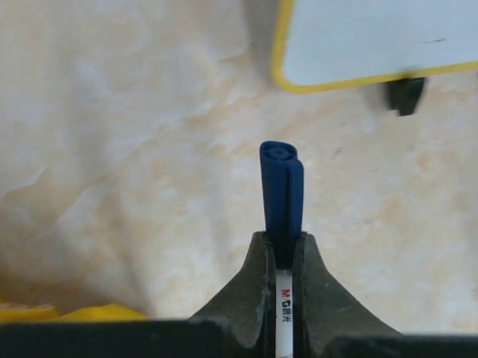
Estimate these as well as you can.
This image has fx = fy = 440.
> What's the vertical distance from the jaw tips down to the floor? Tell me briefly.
The tips are 5.7 inches up.
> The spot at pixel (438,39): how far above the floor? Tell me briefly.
It's 2.1 inches up.
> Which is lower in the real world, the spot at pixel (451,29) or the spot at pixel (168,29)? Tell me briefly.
It's the spot at pixel (168,29).
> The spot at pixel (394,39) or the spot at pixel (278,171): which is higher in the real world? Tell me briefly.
It's the spot at pixel (278,171).
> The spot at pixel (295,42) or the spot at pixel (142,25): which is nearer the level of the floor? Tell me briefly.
The spot at pixel (142,25) is lower.
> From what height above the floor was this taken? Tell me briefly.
It's 11.2 inches up.
